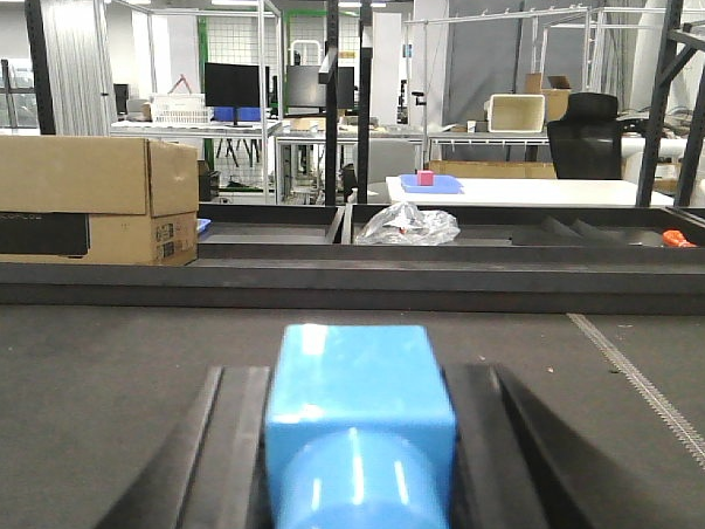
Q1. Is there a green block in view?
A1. No

Q2. Of point (247, 320) and point (554, 514), which one is farther from the camera?
A2. point (247, 320)

Q3. What's the z-distance of the glossy blue block from the camera in cm? Leave out the unit. Answer "missing" if you can't see it.
A3. 10

Q4. Between point (121, 412) and point (626, 331), what's closest to the camera?
A4. point (121, 412)

